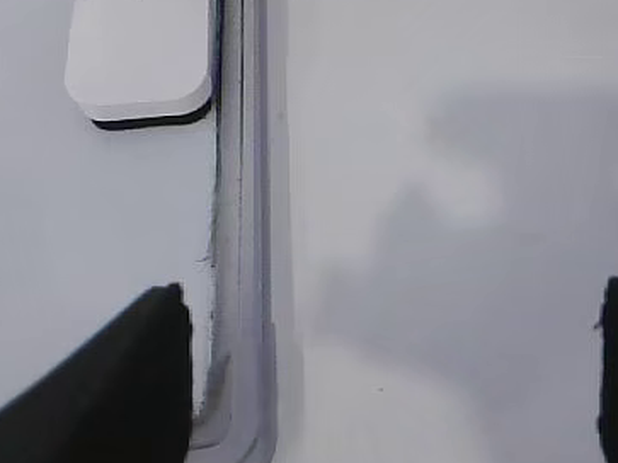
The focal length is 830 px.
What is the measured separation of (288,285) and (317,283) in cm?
1.2

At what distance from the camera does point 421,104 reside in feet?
1.287

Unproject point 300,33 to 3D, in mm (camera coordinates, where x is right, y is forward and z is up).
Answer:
(-5, 425, 102)

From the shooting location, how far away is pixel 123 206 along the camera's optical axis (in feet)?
1.211

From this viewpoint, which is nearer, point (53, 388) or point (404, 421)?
point (53, 388)

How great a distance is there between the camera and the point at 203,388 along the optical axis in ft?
1.037

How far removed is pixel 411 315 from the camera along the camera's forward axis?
0.337 meters

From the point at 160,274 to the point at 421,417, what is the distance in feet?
0.387

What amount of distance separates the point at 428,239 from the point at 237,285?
82 millimetres

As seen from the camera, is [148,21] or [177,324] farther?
[148,21]

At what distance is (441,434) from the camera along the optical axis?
311mm

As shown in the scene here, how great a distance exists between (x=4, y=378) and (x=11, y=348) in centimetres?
1.2

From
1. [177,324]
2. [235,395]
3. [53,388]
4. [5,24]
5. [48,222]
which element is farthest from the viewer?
[5,24]

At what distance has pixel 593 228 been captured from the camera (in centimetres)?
34.6

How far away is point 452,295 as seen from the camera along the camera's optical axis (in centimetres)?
33.9

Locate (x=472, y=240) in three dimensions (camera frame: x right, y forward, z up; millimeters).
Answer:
(69, 350, -4)

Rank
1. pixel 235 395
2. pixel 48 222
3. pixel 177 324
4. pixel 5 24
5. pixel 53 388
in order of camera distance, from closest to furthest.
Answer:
pixel 53 388
pixel 177 324
pixel 235 395
pixel 48 222
pixel 5 24

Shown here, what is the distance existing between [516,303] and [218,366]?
0.389ft

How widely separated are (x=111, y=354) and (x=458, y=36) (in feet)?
1.135

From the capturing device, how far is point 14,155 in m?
0.394

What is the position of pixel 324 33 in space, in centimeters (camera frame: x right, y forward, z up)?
(0.7, 42.4, 10.2)

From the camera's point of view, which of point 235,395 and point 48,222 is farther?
point 48,222

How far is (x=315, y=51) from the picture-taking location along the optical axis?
16.43 inches
